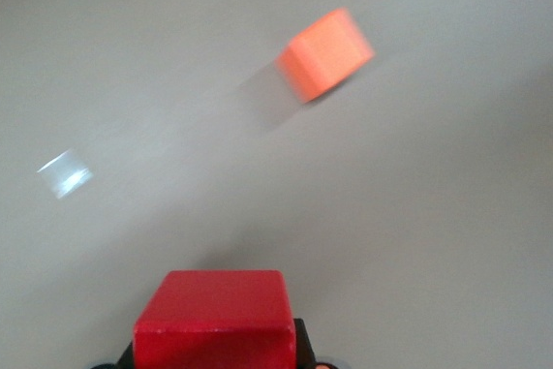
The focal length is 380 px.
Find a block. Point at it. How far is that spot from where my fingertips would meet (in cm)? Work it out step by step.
Where the fingertips would meet: at (222, 337), depth: about 16.4 cm
Block: at (214, 332), depth: about 11.3 cm
Ahead = object depth - fingertip depth = 11.3 - 16.4 = -5.1 cm
Right of the fingertips: about 0.1 cm
Down from the fingertips: about -2.1 cm
Distance = sqrt(ahead^2 + right^2 + down^2) = sqrt((-5.1)^2 + 0.1^2 + (-2.1)^2) = 5.5 cm
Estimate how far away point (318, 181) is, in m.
0.36
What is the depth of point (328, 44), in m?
0.31
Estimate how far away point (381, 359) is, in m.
0.37
